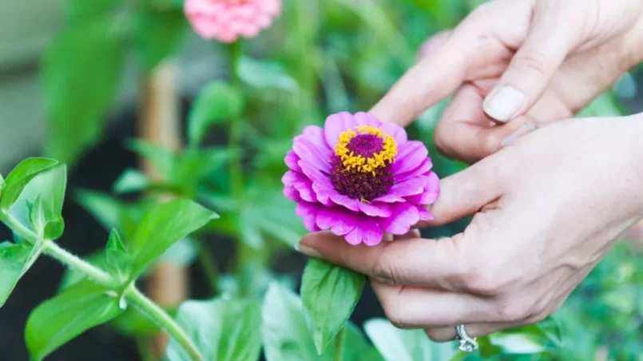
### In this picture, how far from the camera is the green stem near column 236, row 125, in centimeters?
approximately 58.6 centimeters

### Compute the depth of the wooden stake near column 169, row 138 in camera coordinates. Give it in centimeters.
approximately 67.7 centimeters

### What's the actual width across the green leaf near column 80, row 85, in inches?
approximately 2.0 inches

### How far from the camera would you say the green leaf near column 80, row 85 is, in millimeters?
approximately 670 millimeters

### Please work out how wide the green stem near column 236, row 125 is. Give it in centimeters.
approximately 0.7 centimeters

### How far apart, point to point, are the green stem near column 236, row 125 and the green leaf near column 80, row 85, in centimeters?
approximately 14.2 centimeters

